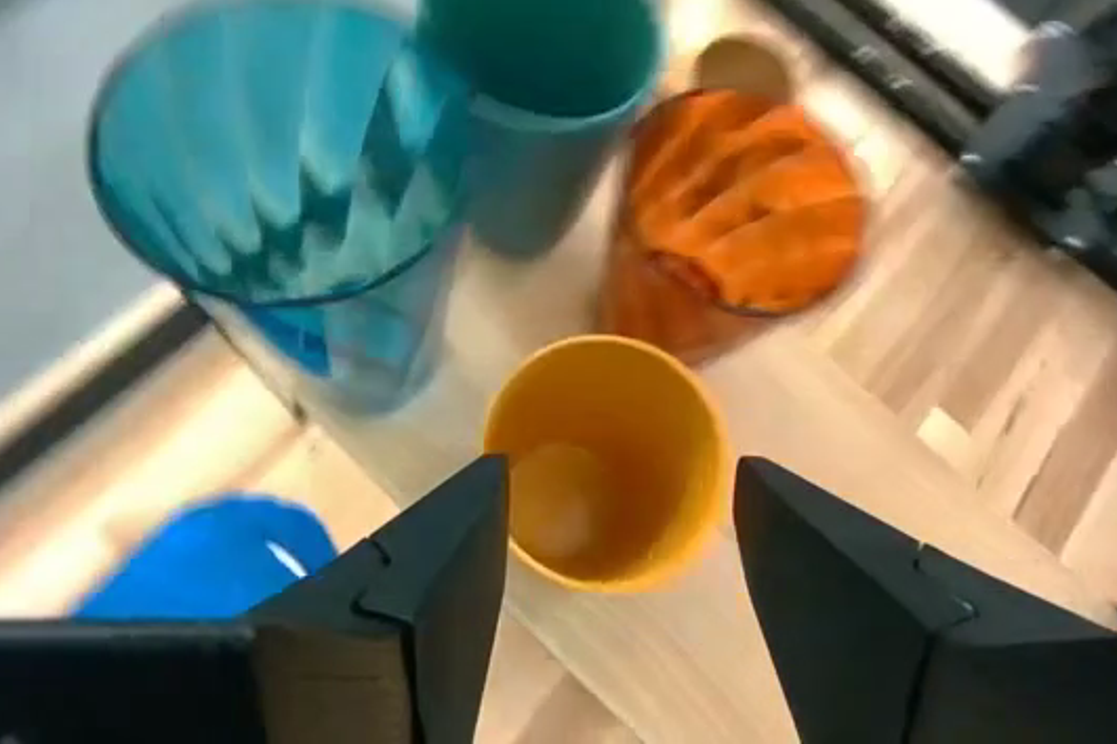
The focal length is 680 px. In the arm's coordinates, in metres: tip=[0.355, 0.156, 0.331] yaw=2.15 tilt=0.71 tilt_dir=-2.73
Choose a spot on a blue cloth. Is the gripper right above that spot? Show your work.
Blue cloth: at (205, 568)
Where the gripper would land: (534, 573)
Gap right in the picture ≈ -0.182 m
Gap up in the picture ≈ 0.010 m
Picture right, in the arm's axes = (cos(yaw), sin(yaw)) = (cos(2.15), sin(2.15)) = (-0.547, 0.837)
Picture up, in the arm's axes = (-sin(yaw), cos(yaw)) = (-0.837, -0.547)
Move = gap right × picture right + gap up × picture up = -0.182 × (-0.547, 0.837) + 0.010 × (-0.837, -0.547) = (0.091, -0.158) m
New position = tip + move = (0.355, 0.156) + (0.091, -0.158) = (0.446, -0.002) m
Length of the move = √(0.091² + (-0.158)²) = 0.182 m
Lined up (within 0.02 m)? 0.182 ≥ 0.02, so no
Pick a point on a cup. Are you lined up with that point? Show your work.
Cup: at (602, 427)
Where the gripper would land: (534, 573)
Gap right in the picture ≈ 0.025 m
Gap up in the picture ≈ 0.057 m
Picture right, in the arm's axes = (cos(yaw), sin(yaw)) = (cos(2.15), sin(2.15)) = (-0.547, 0.837)
Picture up, in the arm's axes = (-sin(yaw), cos(yaw)) = (-0.837, -0.547)
Move = gap right × picture right + gap up × picture up = 0.025 × (-0.547, 0.837) + 0.057 × (-0.837, -0.547) = (-0.061, -0.010) m
New position = tip + move = (0.355, 0.156) + (-0.061, -0.010) = (0.294, 0.146) m
Length of the move = √((-0.061)² + (-0.010)²) = 0.062 m
Lined up (within 0.02 m)? 0.062 ≥ 0.02, so no
